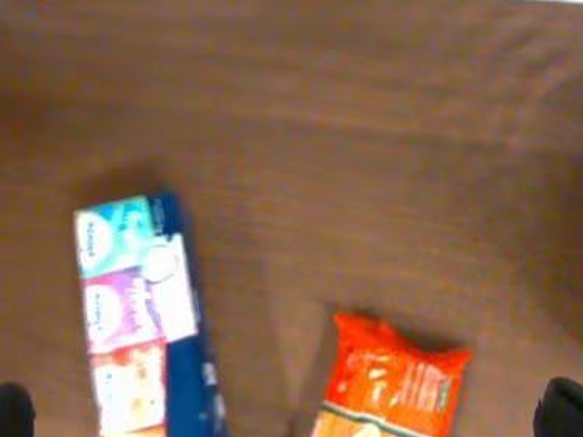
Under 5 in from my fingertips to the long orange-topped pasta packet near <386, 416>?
No.

